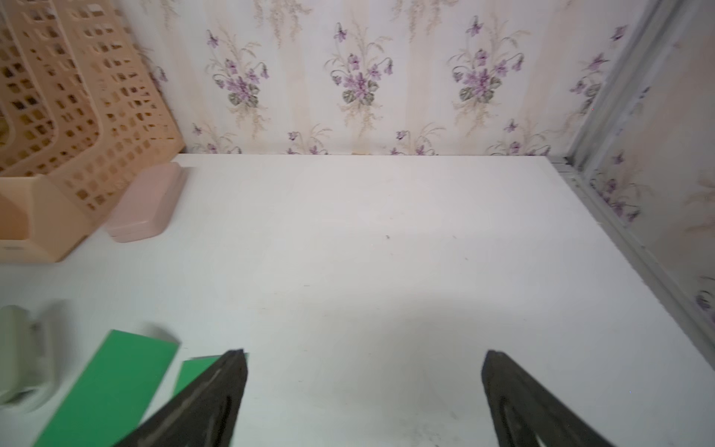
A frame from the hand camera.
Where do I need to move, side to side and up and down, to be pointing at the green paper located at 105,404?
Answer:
22.9 centimeters left; 14.9 centimeters down
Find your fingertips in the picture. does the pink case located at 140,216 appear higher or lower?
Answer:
higher
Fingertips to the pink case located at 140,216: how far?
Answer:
43.5 centimeters
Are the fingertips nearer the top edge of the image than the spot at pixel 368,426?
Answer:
yes
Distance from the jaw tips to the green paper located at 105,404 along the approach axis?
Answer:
6.9 centimeters
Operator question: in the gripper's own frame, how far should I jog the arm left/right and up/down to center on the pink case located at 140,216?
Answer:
33.1 centimeters left; 7.3 centimeters down
